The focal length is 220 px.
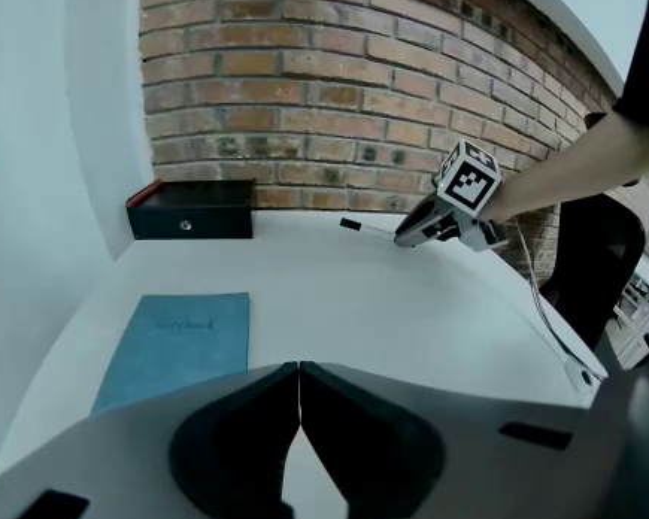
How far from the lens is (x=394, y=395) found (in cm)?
6.9

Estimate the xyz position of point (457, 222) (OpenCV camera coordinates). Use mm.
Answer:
(200, -53, 318)

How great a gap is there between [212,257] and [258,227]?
0.426 ft

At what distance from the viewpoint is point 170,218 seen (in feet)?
1.136

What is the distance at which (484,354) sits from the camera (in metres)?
0.254

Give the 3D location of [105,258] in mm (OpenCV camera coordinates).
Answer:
(-384, 1, 290)

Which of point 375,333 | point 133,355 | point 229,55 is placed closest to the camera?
point 133,355

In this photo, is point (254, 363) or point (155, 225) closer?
point (254, 363)

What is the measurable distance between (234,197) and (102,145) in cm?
26.3

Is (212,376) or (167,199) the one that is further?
(167,199)

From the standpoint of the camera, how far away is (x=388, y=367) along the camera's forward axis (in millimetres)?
230

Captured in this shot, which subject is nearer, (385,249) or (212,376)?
(212,376)

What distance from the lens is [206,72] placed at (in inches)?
13.00

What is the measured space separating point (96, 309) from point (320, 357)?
304mm

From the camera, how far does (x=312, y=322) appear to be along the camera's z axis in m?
0.267

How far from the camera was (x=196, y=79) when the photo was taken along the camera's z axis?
33.3cm

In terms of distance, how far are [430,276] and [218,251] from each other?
1.207 feet

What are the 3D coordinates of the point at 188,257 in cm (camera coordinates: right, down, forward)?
(-22.5, -0.3, 33.4)

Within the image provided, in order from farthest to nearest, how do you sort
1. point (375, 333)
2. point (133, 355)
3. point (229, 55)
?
point (229, 55) > point (375, 333) > point (133, 355)

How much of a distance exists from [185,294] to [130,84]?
44.1 centimetres

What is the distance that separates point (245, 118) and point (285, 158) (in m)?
0.123

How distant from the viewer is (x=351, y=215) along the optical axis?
1.817 ft

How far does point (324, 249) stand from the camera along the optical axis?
16.07 inches
